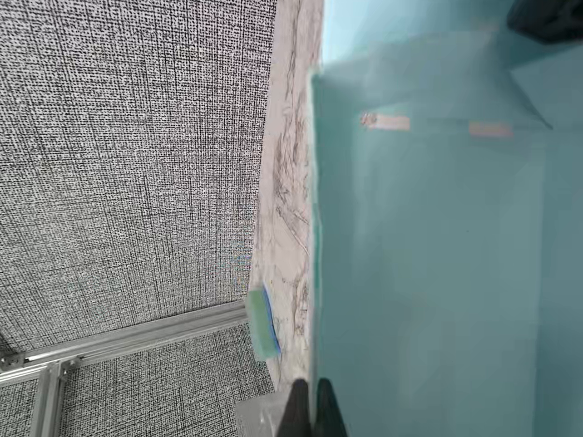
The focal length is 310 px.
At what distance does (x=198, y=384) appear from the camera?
64.9 cm

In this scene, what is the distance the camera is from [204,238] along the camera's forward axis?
618mm

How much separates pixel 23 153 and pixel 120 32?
198mm

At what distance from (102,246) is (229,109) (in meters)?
0.315

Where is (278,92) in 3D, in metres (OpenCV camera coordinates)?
(-0.016, -0.152, 0.400)

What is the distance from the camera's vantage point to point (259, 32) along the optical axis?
1.393 ft

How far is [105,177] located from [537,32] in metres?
0.530

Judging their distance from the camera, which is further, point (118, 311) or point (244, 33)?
point (118, 311)

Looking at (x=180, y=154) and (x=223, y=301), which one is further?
(x=223, y=301)

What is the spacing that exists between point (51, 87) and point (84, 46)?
0.064 metres

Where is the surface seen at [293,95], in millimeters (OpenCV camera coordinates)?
(4, -133, 358)

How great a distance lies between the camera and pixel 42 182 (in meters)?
0.450

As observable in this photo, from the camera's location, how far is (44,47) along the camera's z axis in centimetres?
36.8

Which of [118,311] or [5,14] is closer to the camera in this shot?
[5,14]

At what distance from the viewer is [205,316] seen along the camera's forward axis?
724mm

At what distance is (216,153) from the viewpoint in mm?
518

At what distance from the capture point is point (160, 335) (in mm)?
691
